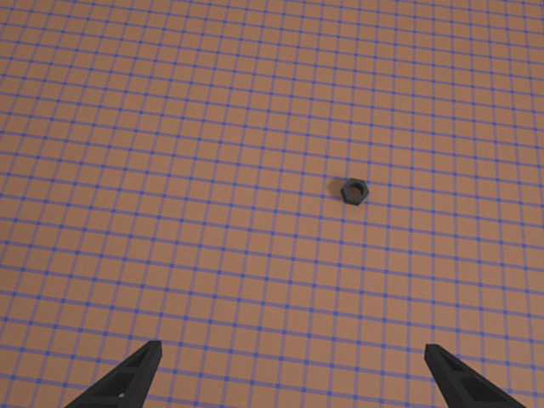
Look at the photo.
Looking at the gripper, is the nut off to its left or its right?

Going by the photo, right.

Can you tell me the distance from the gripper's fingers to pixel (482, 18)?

roughly 0.412 meters

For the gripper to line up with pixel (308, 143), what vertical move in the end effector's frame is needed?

Shift 0.032 meters up to line up.

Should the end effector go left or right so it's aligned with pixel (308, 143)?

right

